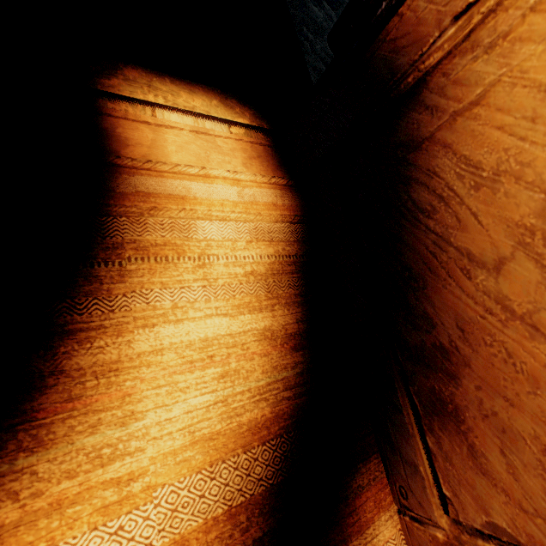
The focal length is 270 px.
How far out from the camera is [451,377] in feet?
2.18

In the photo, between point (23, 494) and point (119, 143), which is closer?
point (23, 494)

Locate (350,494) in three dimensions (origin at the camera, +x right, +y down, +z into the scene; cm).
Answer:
(22, 62, 78)

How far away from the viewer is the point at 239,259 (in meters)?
0.84

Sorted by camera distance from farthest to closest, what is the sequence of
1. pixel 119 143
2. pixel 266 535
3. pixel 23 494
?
pixel 119 143, pixel 266 535, pixel 23 494

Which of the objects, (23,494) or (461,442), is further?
(461,442)

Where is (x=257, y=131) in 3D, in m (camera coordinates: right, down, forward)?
(-0.06, -0.55, 1.08)

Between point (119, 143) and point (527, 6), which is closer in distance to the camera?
point (527, 6)

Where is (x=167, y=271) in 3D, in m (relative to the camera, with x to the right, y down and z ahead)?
(-0.28, 0.00, 0.72)

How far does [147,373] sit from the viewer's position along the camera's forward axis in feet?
2.07

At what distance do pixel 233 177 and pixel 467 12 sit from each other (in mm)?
687

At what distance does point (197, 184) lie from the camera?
0.85 meters

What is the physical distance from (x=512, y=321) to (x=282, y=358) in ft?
1.78

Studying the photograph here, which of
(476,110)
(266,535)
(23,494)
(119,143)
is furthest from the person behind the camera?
(119,143)

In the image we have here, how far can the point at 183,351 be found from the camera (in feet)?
2.23

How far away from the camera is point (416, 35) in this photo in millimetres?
672

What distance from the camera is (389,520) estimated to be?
0.81 m

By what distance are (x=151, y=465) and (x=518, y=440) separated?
2.50 ft

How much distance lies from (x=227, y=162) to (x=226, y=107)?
0.65 ft

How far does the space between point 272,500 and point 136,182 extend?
89cm

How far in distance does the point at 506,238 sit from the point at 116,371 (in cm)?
86

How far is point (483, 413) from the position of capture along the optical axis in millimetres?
612

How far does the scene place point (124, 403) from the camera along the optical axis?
0.59m
